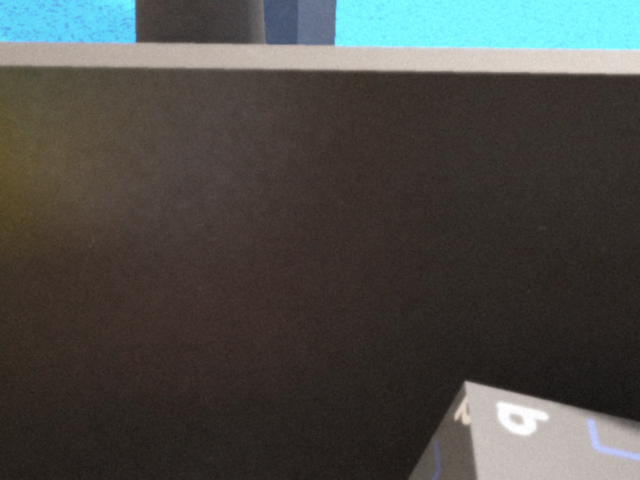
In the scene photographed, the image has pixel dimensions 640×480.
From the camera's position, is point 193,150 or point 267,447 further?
point 267,447

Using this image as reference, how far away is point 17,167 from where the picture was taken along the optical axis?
0.255 metres

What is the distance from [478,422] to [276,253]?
5.8cm

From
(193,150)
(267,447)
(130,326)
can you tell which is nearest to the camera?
(193,150)

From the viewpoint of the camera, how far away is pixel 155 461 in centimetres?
30.8

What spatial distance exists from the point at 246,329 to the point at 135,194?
42 mm

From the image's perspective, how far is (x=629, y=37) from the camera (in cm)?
200.3

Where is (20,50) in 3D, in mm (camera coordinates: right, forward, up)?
(-56, 245, 36)

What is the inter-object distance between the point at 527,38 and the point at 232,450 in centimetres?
175.8

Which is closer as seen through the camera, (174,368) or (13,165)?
(13,165)

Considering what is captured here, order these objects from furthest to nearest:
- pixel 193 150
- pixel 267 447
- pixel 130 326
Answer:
pixel 267 447 → pixel 130 326 → pixel 193 150

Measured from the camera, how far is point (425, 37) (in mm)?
1990

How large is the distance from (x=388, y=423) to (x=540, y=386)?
0.117 ft

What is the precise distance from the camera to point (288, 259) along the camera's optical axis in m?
0.270

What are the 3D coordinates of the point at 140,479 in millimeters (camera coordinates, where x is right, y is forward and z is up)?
(-43, 312, -57)

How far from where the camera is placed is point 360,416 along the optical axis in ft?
0.981

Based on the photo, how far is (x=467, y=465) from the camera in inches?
9.20

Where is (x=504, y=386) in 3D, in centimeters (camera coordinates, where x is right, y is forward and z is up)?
(4.1, 29.4, -3.3)

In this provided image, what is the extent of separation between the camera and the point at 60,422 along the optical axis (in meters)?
0.299

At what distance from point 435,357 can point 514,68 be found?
0.073 meters

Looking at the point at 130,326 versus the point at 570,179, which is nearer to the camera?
the point at 570,179

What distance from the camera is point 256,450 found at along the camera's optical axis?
30.6cm

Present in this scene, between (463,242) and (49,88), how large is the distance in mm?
88
